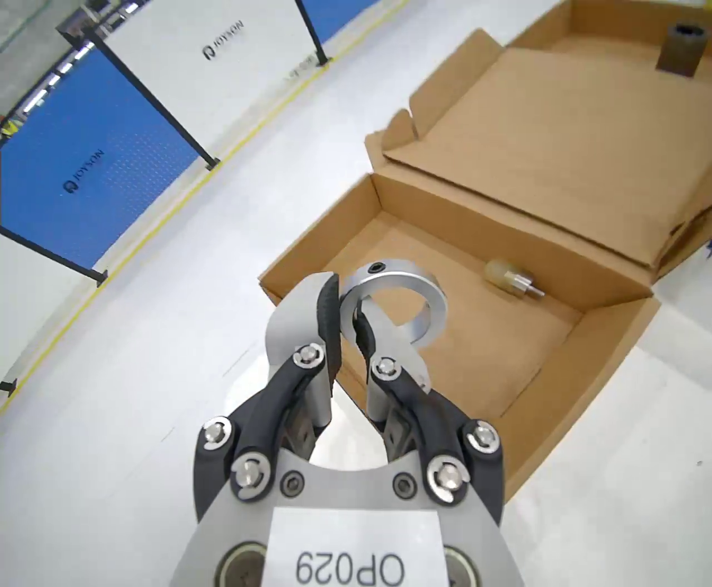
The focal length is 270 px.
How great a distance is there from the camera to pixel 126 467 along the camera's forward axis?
126.4 centimetres

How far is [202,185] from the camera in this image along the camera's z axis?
7.319ft

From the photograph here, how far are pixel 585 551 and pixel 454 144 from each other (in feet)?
1.416

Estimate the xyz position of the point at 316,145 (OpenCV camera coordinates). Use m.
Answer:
(-0.204, -1.076, 1.831)

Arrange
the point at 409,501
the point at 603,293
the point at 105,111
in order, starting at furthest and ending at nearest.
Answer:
the point at 105,111 → the point at 603,293 → the point at 409,501

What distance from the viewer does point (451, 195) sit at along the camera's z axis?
0.285m

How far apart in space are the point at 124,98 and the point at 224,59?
816 mm

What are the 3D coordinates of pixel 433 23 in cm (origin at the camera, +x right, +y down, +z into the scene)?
(71.0, -225.0, 200.9)

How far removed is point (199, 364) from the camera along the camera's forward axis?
4.507 ft

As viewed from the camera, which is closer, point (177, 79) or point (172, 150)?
point (177, 79)

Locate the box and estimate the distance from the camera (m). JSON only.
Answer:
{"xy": [501, 227], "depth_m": 0.253}

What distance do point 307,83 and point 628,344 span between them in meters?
2.995

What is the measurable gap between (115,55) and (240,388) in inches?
102.33

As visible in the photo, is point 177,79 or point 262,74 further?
point 262,74

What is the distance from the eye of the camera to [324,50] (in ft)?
7.950

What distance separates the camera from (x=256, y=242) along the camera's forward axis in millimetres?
1627

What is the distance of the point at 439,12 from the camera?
2065 mm

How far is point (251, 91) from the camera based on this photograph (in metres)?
2.269
